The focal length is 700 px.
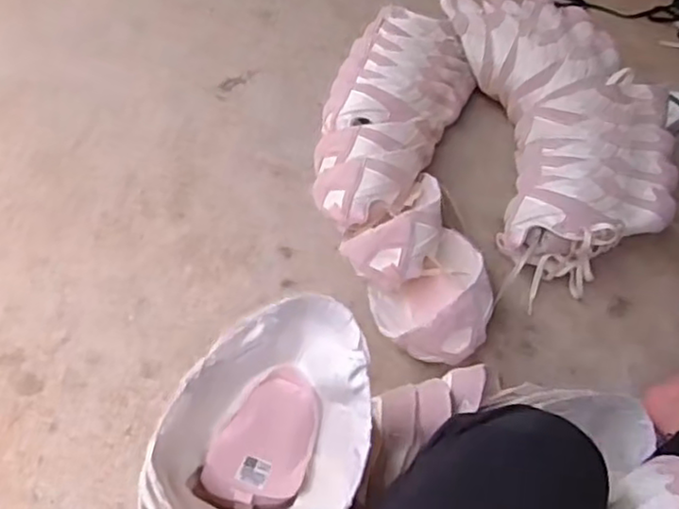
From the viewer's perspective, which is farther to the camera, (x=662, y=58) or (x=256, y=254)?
(x=662, y=58)

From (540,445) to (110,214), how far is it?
74.6cm

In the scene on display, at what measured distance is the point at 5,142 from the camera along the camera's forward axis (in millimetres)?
1115

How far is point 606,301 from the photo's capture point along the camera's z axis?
95.6cm

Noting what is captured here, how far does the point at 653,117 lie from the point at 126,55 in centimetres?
86.6

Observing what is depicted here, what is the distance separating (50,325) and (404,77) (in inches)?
23.32

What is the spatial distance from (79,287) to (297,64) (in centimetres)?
51.7

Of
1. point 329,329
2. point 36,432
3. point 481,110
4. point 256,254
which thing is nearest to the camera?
point 329,329

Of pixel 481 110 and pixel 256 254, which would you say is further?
pixel 481 110

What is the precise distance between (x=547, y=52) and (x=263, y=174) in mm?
468

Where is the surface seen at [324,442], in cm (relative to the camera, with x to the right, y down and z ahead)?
(-1.1, 15.6, 59.2)

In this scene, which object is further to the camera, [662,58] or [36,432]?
[662,58]

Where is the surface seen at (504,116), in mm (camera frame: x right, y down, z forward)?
(262, -219, 1077)

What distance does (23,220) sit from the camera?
1.04 metres

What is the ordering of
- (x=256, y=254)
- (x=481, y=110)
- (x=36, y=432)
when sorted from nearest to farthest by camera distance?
(x=36, y=432) < (x=256, y=254) < (x=481, y=110)

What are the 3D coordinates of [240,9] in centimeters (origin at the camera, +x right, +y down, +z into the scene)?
(-17.7, -44.2, 125.5)

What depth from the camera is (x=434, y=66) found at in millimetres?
1030

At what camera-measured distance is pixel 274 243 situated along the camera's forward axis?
1001 mm

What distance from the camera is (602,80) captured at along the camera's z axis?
97.1 cm

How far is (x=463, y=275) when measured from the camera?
902mm

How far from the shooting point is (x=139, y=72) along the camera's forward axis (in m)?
1.20

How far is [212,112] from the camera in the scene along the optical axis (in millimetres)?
1139

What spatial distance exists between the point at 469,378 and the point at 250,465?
27.0 centimetres
